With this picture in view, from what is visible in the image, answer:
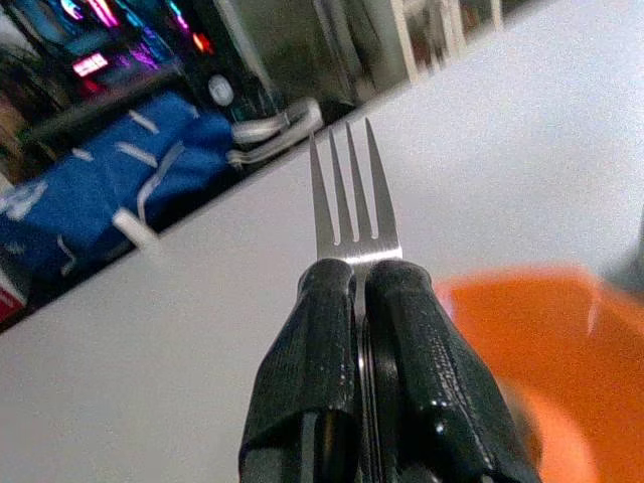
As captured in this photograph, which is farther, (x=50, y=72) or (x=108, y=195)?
(x=50, y=72)

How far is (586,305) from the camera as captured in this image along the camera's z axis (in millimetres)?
214

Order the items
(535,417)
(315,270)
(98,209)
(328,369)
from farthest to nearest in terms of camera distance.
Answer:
(98,209) → (535,417) → (315,270) → (328,369)

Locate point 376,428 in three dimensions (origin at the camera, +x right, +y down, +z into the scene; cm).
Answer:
(0.8, 3.0, 6.5)

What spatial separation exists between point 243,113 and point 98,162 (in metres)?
0.333

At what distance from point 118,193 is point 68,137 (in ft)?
1.523

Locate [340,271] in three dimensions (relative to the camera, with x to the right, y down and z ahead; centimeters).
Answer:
(0.3, 0.6, 9.0)

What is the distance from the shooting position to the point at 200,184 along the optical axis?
23.70 inches

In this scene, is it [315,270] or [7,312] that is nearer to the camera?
[315,270]

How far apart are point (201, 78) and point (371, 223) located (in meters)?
0.864

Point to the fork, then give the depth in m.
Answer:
(360, 250), 0.115 m

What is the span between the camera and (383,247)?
0.114 m

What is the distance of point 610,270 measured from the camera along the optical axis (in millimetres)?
283

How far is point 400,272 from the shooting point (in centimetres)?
8.5

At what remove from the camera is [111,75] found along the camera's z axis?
0.922 m

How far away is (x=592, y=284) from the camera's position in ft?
0.710

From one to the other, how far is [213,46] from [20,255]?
0.635 m

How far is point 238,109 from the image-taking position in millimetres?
837
